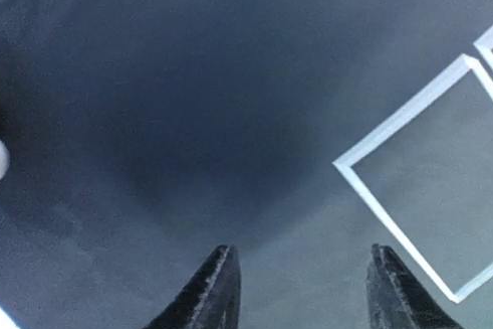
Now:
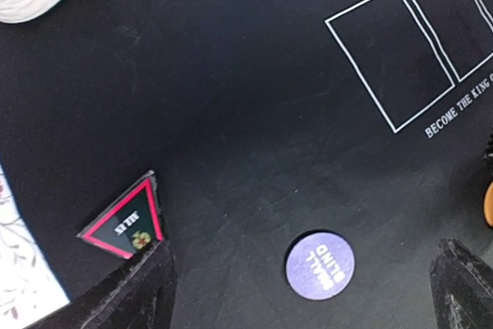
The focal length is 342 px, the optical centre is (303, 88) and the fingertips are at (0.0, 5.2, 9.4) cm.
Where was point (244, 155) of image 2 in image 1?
out of view
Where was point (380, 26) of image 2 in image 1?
[438, 149]
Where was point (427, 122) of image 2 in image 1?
out of view
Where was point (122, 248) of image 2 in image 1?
out of view
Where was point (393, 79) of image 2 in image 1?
[452, 228]
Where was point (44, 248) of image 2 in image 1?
out of view
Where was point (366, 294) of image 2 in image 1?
out of view
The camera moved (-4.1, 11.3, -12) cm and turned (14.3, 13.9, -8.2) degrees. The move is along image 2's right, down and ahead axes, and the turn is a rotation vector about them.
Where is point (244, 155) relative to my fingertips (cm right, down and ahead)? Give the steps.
In image 1: out of view, so can't triangulate
Depth by eye ≈ 21.3 cm
Right of the camera = (x - centre x) * depth / focal length = (244 - 303) * 21.3 / 342 = -3.7 cm
Down from the camera = (y - centre y) * depth / focal length = (155 - 88) * 21.3 / 342 = 4.2 cm
From the fingertips = (right, down, depth) - fingertips = (-3.7, 4.2, 21.3) - (0.0, 5.2, 9.4) = (-3.7, -1.0, 11.9) cm
If I closed now, would that point be between the fingertips? no
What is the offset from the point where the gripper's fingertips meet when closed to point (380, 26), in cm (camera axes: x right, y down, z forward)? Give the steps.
In image 1: (438, 149)
Lens distortion: significant, but it mostly cancels in the depth
Corrected for the turn = (438, 149) rotated by (-14.3, -13.9, 8.2) degrees = (340, 250)
Parallax in y = 250 - 26 = 224 px
Pixels from centre = 250 - 88 = 162 px
Depth = (focal length * move down - pixels from centre * move ahead) / parallax = (342 * 11.3 - 162 * (-12)) / 224 = (3864.6 - (-1944)) / 224 = 5808.6 / 224 = 25.9 cm
Right of the camera ≈ 6.0 cm
Down from the camera ≈ -4.8 cm
From the fingertips = (right, down, depth) - fingertips = (6.0, -4.8, 25.9) - (0.0, 5.2, 9.4) = (6.0, -10.0, 16.5) cm
If I closed now, would that point be between the fingertips? no
